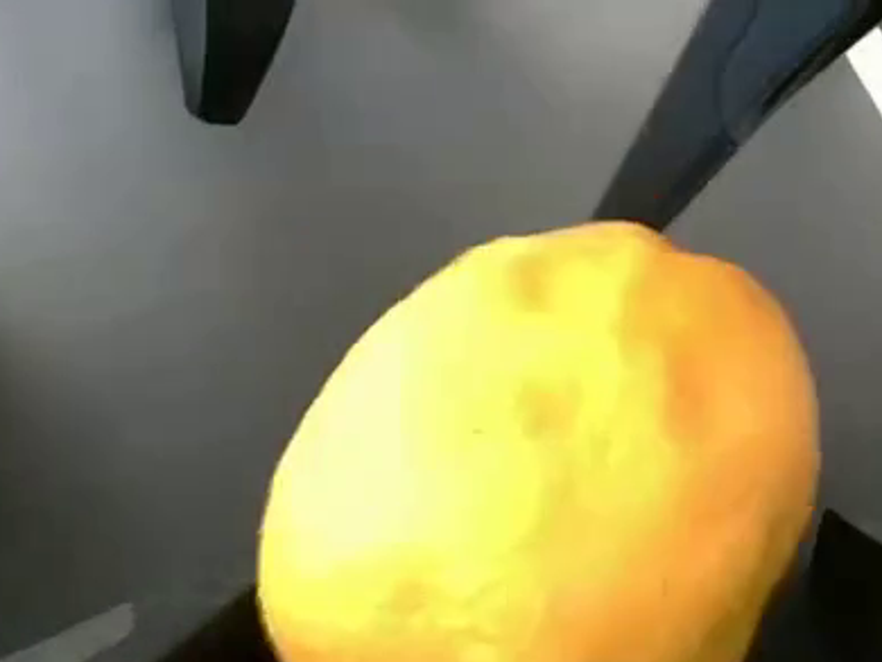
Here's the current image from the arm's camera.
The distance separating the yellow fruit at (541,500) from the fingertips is 4.4 cm.
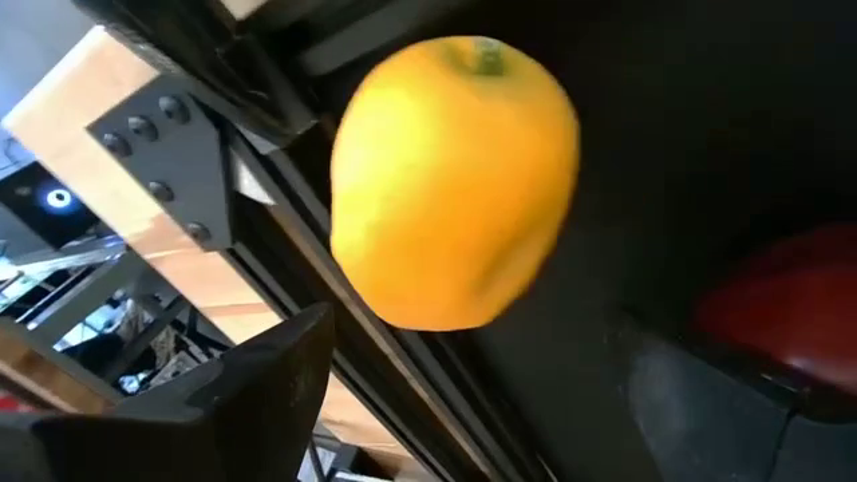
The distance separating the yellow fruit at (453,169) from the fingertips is 5.0 cm.
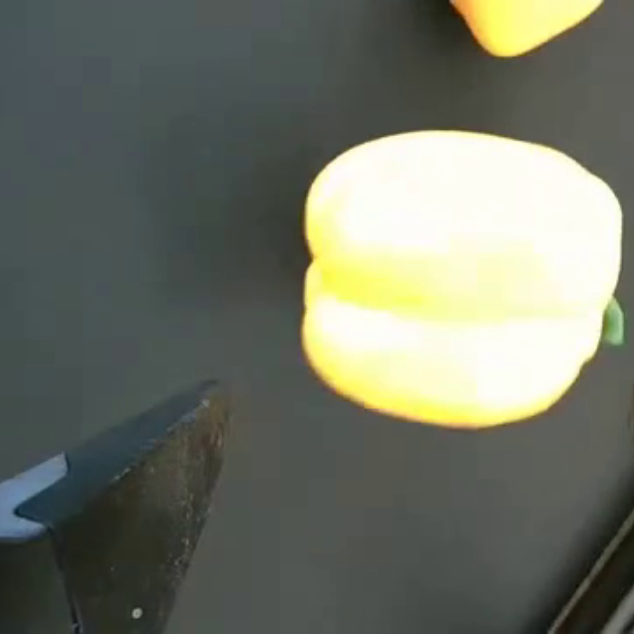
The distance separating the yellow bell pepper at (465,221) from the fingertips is 3.9 cm.
